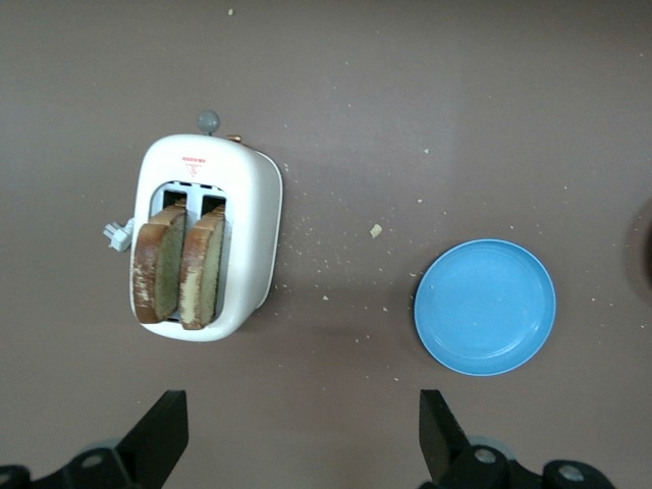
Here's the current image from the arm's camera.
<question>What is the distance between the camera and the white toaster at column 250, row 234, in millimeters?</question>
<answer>416</answer>
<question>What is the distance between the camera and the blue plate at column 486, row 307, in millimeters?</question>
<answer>569</answer>
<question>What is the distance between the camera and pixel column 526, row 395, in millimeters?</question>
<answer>590</answer>
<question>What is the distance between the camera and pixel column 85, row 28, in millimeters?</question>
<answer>539</answer>
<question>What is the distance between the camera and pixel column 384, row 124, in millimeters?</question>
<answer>545</answer>
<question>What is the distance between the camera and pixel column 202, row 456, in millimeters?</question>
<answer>617</answer>
